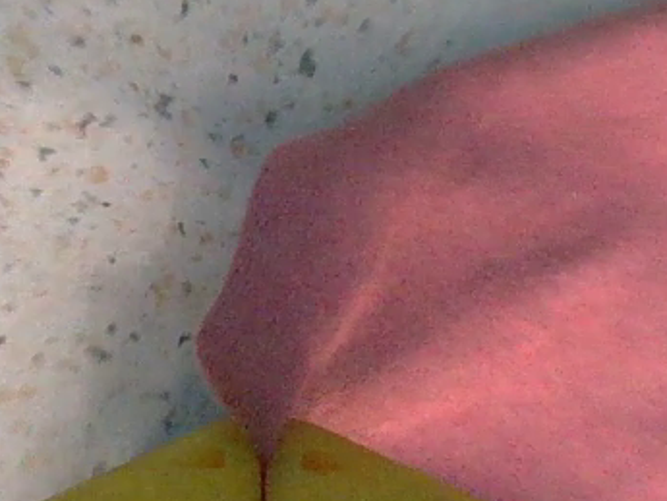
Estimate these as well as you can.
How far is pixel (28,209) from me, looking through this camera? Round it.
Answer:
0.13 metres
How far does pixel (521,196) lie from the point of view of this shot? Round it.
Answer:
0.14 metres
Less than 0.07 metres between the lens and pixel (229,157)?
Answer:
No
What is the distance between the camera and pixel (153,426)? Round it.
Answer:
0.14 metres
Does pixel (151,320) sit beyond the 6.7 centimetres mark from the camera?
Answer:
Yes
